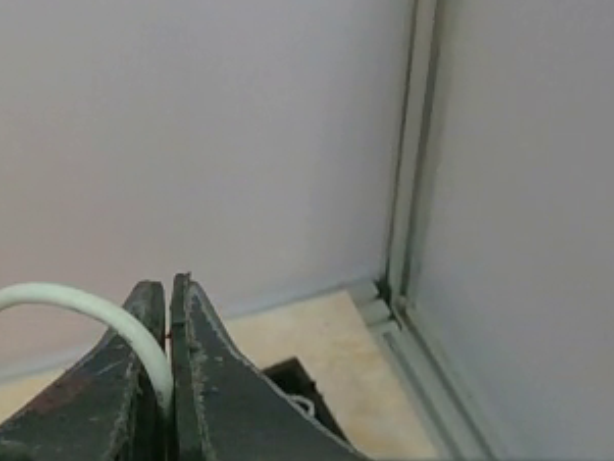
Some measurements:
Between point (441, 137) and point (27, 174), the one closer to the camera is point (27, 174).
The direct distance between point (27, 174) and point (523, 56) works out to 393 mm.
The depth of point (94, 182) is 668 mm.
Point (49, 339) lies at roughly 776 mm from the camera.
